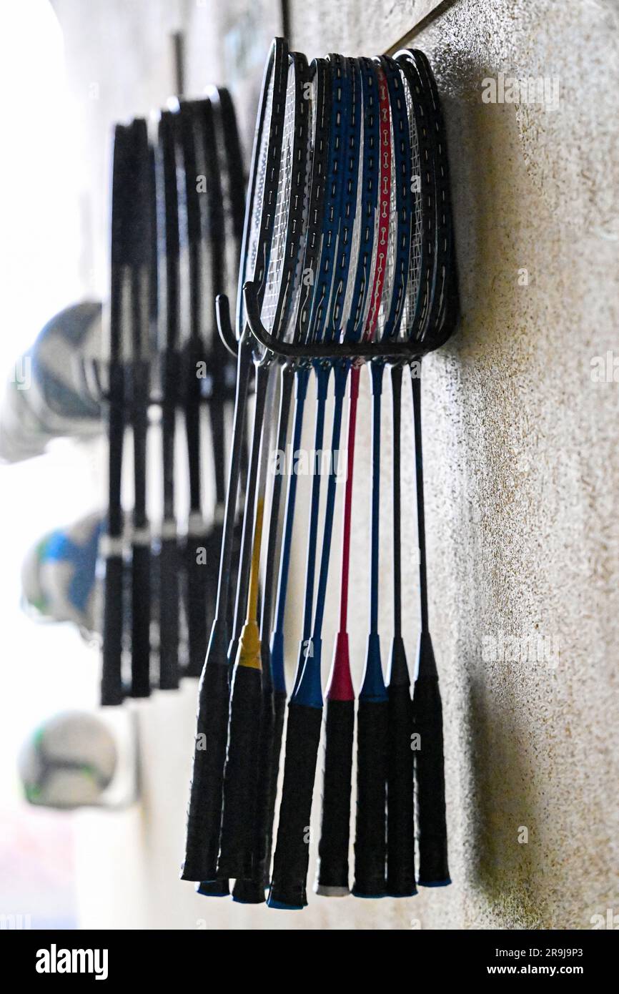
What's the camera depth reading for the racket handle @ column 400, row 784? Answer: 4.2 ft.
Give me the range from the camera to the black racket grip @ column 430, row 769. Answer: 4.2 ft.
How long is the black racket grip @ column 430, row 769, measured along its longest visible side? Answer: 0.7 ft.
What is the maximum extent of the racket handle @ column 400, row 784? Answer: 0.7 ft.
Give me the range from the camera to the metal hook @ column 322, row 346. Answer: 4.3 ft.
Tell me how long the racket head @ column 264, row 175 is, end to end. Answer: 0.9 ft.
